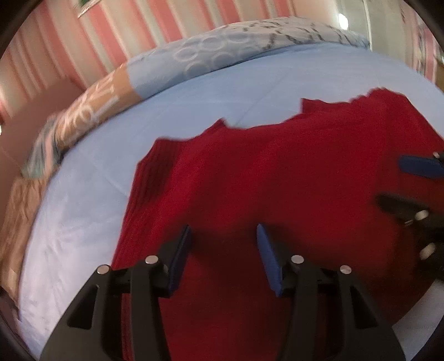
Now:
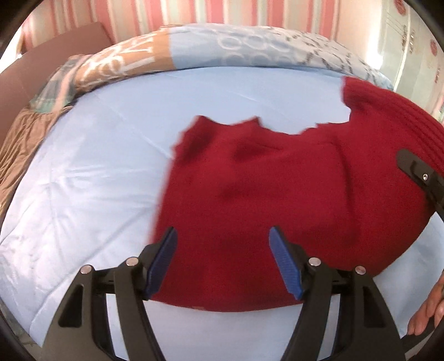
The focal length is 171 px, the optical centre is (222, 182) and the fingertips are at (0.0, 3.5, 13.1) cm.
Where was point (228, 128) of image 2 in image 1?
[191, 142]
